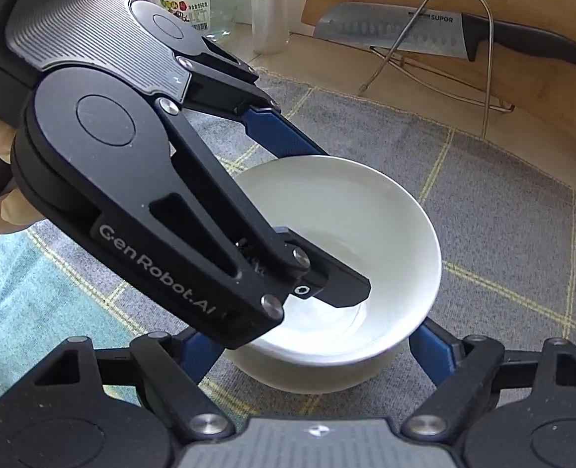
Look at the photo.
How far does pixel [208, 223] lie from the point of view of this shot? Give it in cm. approx. 8.7 cm
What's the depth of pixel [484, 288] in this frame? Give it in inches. approx. 9.4 in
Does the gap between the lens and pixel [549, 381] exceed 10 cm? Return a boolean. false
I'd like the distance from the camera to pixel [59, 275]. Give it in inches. approx. 9.7 in
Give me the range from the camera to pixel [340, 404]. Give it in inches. approx. 7.8 in
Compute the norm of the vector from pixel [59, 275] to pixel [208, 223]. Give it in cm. approx. 23.0 cm
